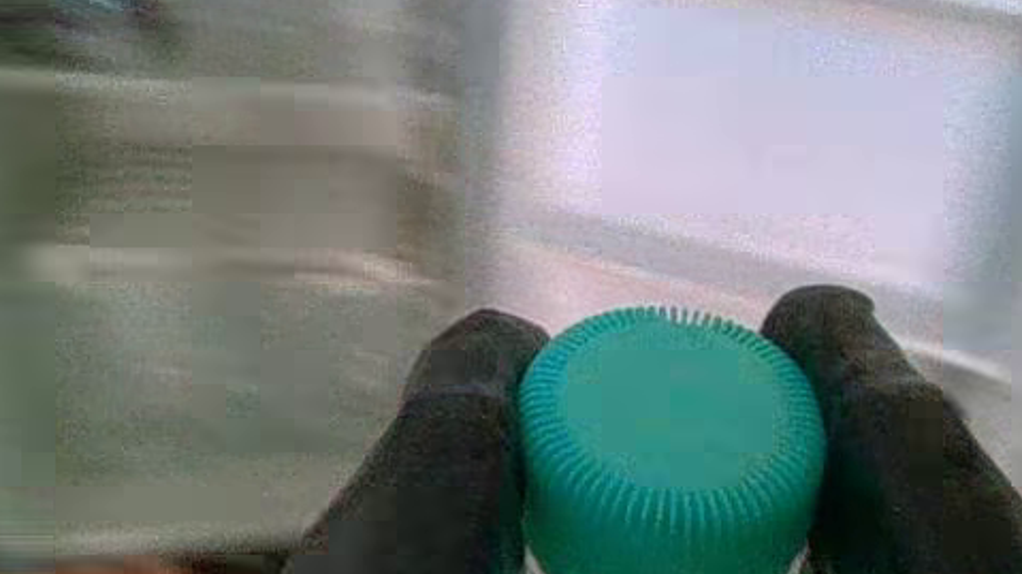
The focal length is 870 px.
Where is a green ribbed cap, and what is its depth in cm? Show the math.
Location: (671, 423)
Opposite edges: (528, 472), (820, 472)
Span in pixels = 820 - 528 = 292 px
Physical span ~ 2.6 cm
Distance = focal length * physical span / span in pixels = 870 * 2.6 / 292 = 7.7 cm
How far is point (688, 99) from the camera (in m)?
0.548
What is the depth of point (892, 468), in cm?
6.9
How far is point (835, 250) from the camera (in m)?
0.563
